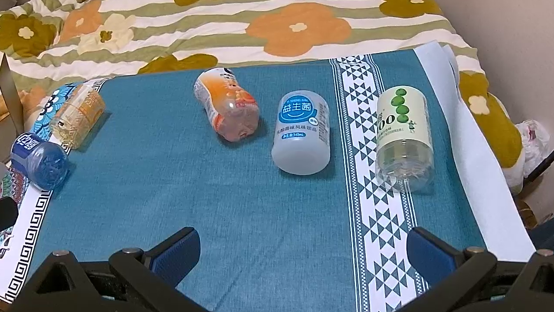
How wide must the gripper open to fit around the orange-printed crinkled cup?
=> 5.4 cm
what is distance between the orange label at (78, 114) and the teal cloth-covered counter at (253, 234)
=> 30.3 cm
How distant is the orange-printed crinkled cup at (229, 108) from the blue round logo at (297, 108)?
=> 7.7 cm
